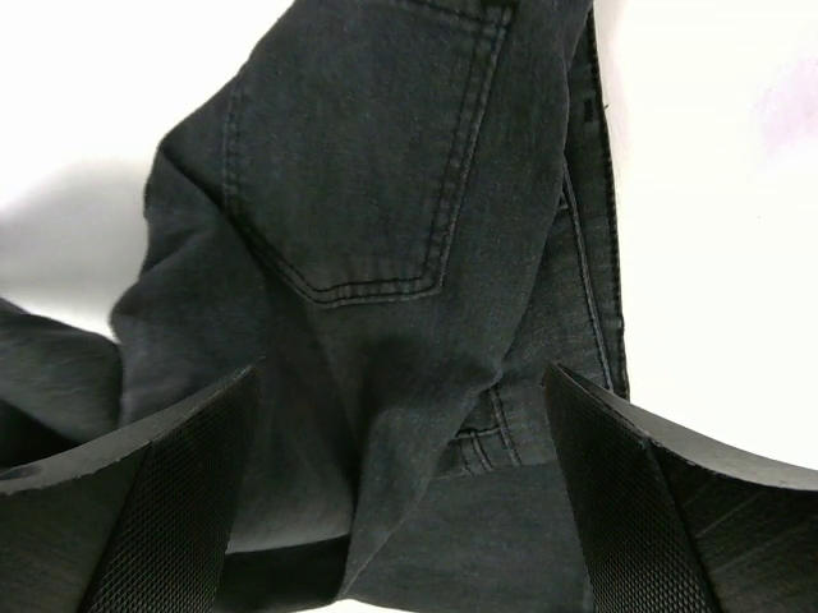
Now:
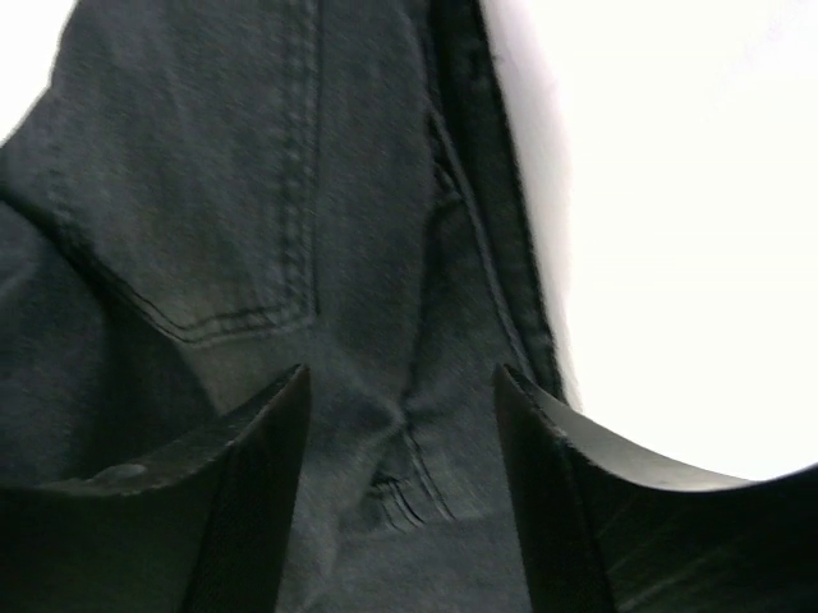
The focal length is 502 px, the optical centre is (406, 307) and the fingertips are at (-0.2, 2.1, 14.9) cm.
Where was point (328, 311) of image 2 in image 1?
[453, 285]
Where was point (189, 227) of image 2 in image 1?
[341, 209]
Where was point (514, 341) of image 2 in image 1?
[595, 322]
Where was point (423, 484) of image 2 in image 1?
[501, 434]
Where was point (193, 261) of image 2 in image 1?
[339, 236]
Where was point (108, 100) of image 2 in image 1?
[293, 102]
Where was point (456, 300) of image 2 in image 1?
[552, 286]
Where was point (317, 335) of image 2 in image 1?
[436, 304]
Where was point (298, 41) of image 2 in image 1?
[478, 81]
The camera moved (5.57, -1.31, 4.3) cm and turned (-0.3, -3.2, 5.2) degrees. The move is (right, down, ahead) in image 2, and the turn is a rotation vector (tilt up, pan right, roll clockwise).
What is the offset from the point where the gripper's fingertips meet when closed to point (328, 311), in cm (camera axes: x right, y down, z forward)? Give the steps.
Same point in image 1: (453, 285)
Lens distortion: small
Corrected for the turn = (453, 285) rotated by (0.3, 3.2, -5.2) degrees = (479, 277)
Shift in x = 479 - 328 = 151 px
Pixels from centre = 479 - 406 = 73 px
Depth = (focal length * move right - pixels from centre * move ahead) / shift = (502 * 5.57 - 73 * 4.3) / 151 = (2796.14 - 313.9) / 151 = 2482.24 / 151 = 16.4 cm
Right of the camera = (x - centre x) * depth / focal length = (328 - 406) * 16.4 / 502 = -2.5 cm
Down from the camera = (y - centre y) * depth / focal length = (311 - 307) * 16.4 / 502 = 0.1 cm
Offset = (right, down, depth) - fingertips = (-2.5, 0.1, 16.4) - (-0.2, 2.1, 14.9) = (-2.3, -2.0, 1.5) cm
Between the fingers? no
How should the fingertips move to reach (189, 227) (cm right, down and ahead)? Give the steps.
Same point in image 1: (341, 209)
Lens distortion: small
Corrected for the turn = (341, 209) rotated by (0.3, 3.2, -5.2) degrees = (361, 212)
Shift in x = 361 - 189 = 172 px
Pixels from centre = 361 - 406 = -45 px
Depth = (focal length * move right - pixels from centre * move ahead) / shift = (502 * 5.57 - (-45) * 4.3) / 172 = (2796.14 - (-193.5)) / 172 = 2989.64 / 172 = 17.4 cm
Right of the camera = (x - centre x) * depth / focal length = (189 - 406) * 17.4 / 502 = -7.5 cm
Down from the camera = (y - centre y) * depth / focal length = (227 - 307) * 17.4 / 502 = -2.8 cm
Offset = (right, down, depth) - fingertips = (-7.5, -2.8, 17.4) - (-0.2, 2.1, 14.9) = (-7.3, -4.9, 2.5) cm
Between the fingers? no
